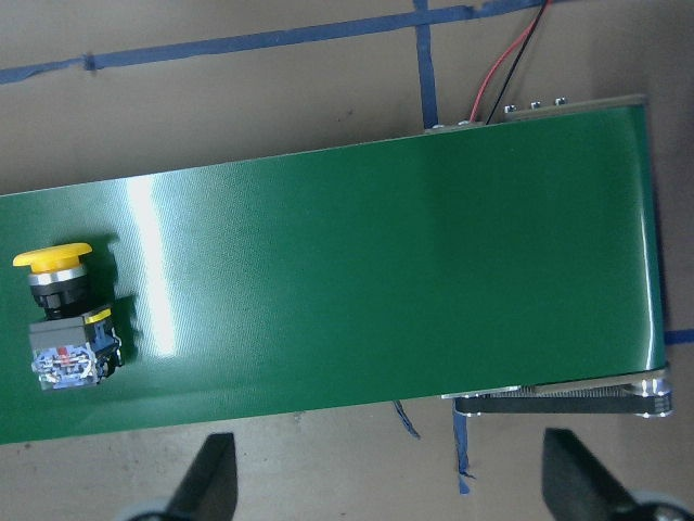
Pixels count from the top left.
Operator: Depth reading at the yellow button? A rough figure will do.
Robot: about 285 mm
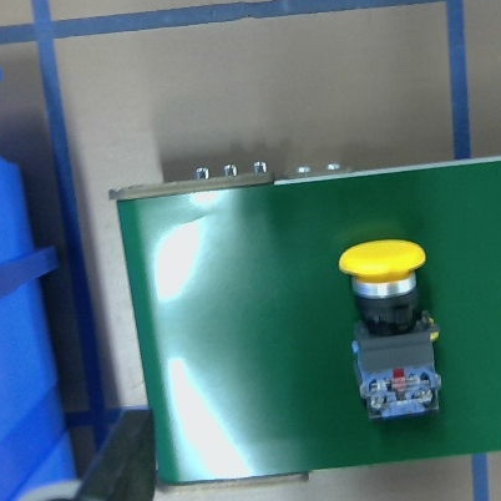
Operator: Depth reading at the yellow button? A rough figure will do.
Robot: about 272 mm
